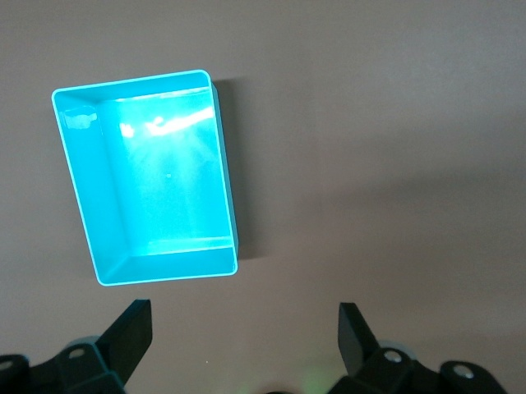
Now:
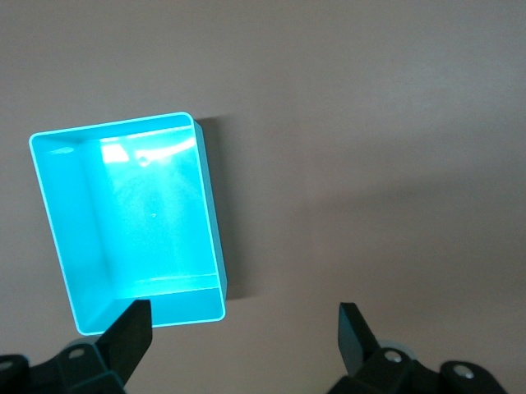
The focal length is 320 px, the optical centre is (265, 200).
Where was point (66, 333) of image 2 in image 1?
[87, 286]
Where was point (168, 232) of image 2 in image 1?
[182, 193]
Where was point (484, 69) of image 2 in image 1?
[503, 33]
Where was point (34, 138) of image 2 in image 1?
[56, 94]
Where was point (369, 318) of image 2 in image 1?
[375, 280]
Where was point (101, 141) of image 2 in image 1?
[119, 101]
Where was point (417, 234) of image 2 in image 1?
[426, 200]
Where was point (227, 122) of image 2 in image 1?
[242, 85]
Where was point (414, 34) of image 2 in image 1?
out of view
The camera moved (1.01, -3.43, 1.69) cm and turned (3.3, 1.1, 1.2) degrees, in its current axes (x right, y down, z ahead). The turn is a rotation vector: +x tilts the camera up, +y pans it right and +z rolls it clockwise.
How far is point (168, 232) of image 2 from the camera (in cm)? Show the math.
Same point in image 1: (182, 193)
Lens distortion: small
Corrected for the turn = (182, 193) rotated by (-3.3, -1.1, -1.2) degrees = (175, 213)
Disparity in y = 213 - 232 = -19 px
Pixels from centre = 213 - 200 = 13 px
Depth = (focal length × move down - pixels from centre × move ahead) / disparity = (320 × (-3.43) - 13 × 1.69) / (-19) = (-1097.6 - 21.97) / (-19) = -1119.57 / (-19) = 58.9 cm
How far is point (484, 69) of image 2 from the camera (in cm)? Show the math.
Same point in image 1: (503, 33)
Lens distortion: small
Corrected for the turn = (503, 33) rotated by (-3.3, -1.1, -1.2) degrees = (484, 53)
Disparity in y = 53 - 69 = -16 px
Pixels from centre = 53 - 200 = -147 px
Depth = (focal length × move down - pixels from centre × move ahead) / disparity = (320 × (-3.43) - (-147) × 1.69) / (-16) = (-1097.6 - (-248.43)) / (-16) = -849.17 / (-16) = 53.1 cm
